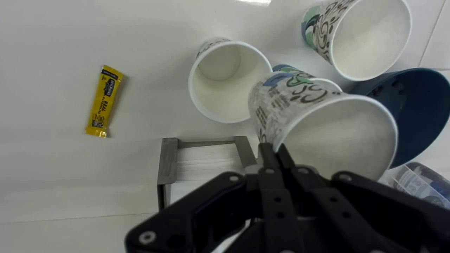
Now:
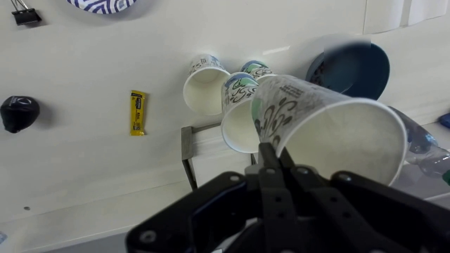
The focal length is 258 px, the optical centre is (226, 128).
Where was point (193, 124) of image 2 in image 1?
[181, 136]
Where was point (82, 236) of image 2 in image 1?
out of view
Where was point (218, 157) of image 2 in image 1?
hidden
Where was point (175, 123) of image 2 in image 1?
[156, 128]
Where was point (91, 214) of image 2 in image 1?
out of view
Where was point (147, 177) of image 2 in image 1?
[97, 199]
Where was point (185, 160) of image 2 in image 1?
[161, 185]
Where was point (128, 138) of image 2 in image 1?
[81, 138]
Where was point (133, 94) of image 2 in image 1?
[104, 71]
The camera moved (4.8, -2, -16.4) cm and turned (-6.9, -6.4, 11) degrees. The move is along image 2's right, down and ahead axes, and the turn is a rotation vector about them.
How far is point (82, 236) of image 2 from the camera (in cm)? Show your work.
In image 1: out of view, so can't triangulate
Estimated depth: about 60.3 cm
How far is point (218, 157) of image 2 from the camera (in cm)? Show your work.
In image 1: hidden, so can't triangulate
Estimated depth: about 53.5 cm
